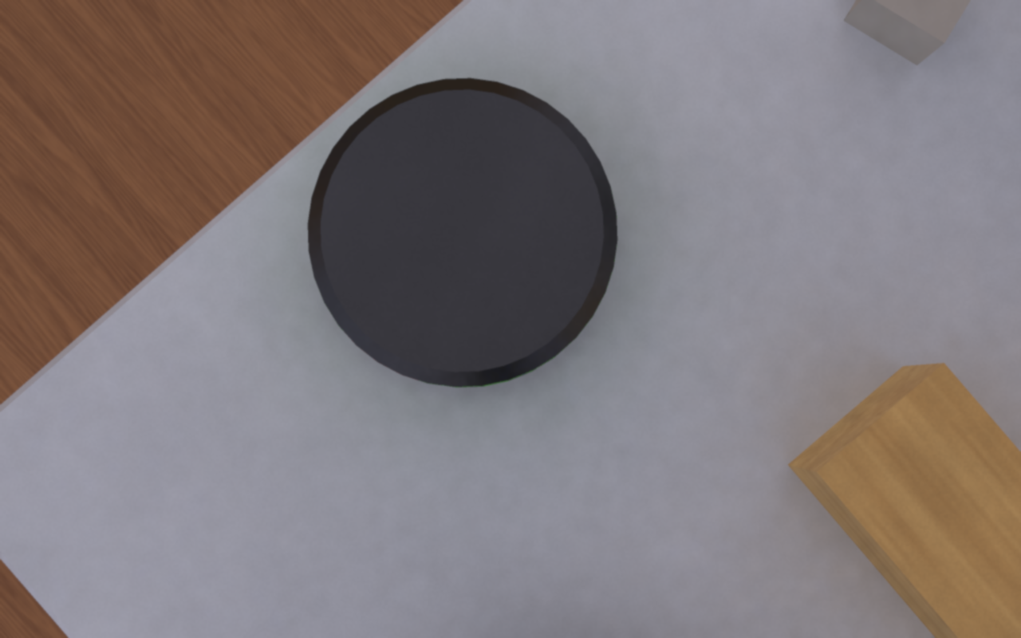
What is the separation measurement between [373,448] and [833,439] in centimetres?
13.1

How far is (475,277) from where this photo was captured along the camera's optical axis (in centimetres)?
46.1

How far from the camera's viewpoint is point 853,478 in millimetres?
447

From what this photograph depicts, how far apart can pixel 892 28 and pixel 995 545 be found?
147mm

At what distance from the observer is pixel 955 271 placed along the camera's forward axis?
0.496 m

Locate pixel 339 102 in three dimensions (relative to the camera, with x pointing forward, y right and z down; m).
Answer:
(1.309, -0.132, -0.167)

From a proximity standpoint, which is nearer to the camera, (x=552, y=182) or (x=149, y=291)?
(x=552, y=182)

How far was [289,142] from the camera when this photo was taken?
51.49 inches

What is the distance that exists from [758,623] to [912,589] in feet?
0.179

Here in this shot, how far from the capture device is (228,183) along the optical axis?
1.306 meters

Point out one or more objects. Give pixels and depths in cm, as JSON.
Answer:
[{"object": "can", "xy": [462, 232], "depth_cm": 46.2}]

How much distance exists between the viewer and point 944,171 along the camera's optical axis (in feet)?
1.633

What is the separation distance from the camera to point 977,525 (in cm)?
44.6

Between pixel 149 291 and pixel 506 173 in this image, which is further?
pixel 149 291

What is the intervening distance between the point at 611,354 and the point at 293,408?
9.4cm

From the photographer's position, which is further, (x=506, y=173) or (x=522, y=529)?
(x=522, y=529)

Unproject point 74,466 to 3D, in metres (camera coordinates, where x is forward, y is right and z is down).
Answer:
(0.494, -0.127, 0.043)

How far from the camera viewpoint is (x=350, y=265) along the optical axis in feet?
1.514
